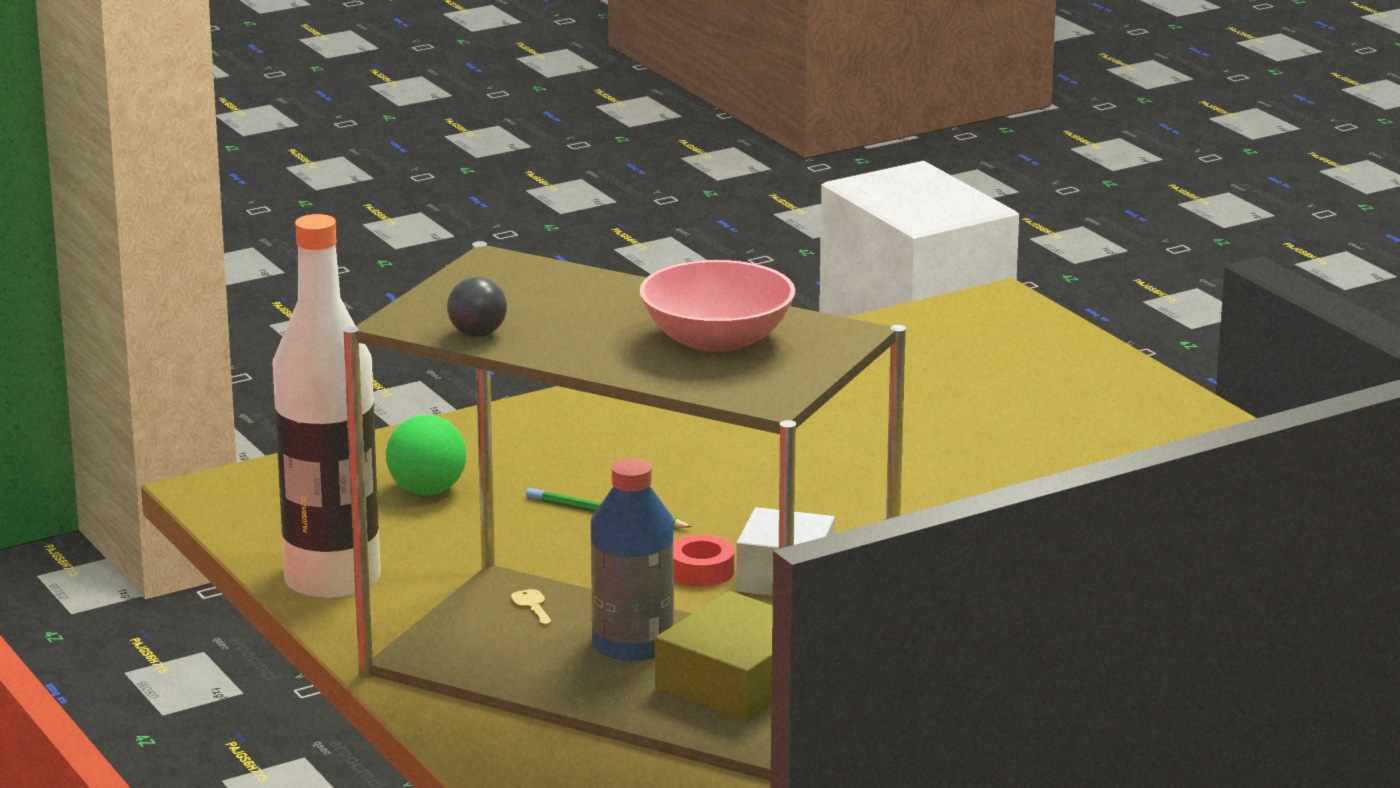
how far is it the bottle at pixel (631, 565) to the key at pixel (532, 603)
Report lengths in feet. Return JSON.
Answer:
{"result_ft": 0.5}
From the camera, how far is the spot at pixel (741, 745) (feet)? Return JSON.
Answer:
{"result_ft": 8.2}
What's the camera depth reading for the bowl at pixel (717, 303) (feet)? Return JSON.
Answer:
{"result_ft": 8.2}
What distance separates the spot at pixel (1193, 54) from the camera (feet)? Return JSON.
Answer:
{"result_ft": 20.6}
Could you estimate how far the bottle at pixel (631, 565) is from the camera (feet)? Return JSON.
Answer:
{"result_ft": 8.5}
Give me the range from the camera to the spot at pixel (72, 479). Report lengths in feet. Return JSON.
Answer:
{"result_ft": 14.8}
